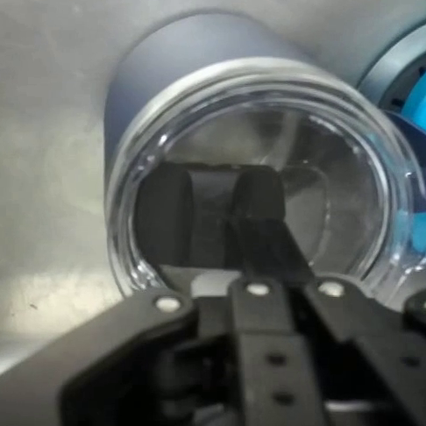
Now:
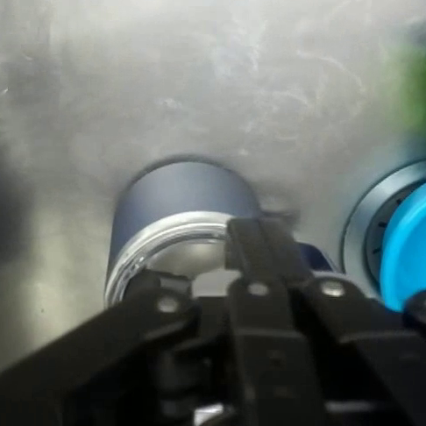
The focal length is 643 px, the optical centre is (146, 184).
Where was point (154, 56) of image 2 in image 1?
out of view
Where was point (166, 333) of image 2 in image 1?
on the gripper
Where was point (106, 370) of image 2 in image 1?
on the gripper
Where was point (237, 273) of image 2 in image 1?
on the gripper
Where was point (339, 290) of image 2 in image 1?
on the gripper
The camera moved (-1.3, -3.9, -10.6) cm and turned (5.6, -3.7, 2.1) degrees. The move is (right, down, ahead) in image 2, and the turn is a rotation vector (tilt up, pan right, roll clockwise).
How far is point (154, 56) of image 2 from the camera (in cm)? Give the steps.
Same point in image 1: out of view, so can't triangulate
Depth by eye ≈ 35.7 cm
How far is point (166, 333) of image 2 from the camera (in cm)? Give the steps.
Same point in image 1: it moves with the camera, so can't triangulate
Depth by eye ≈ 11.2 cm
